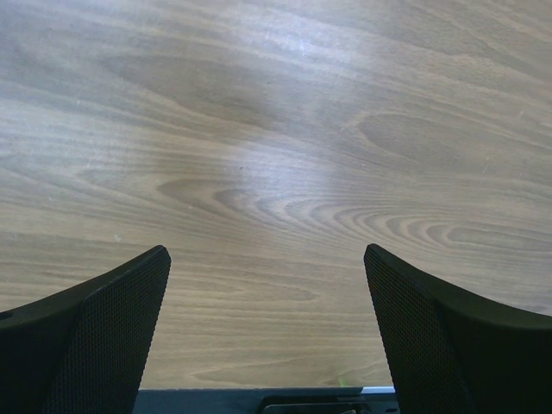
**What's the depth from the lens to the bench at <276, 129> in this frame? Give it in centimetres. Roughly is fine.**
Approximately 22 centimetres

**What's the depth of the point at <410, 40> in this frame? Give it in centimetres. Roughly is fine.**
Approximately 21 centimetres

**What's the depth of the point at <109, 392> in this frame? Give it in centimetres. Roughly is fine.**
Approximately 10 centimetres

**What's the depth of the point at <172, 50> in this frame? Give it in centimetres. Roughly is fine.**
Approximately 18 centimetres

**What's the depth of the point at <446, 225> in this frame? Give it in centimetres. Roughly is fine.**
Approximately 29 centimetres

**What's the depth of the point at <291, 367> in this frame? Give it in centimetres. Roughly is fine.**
Approximately 32 centimetres

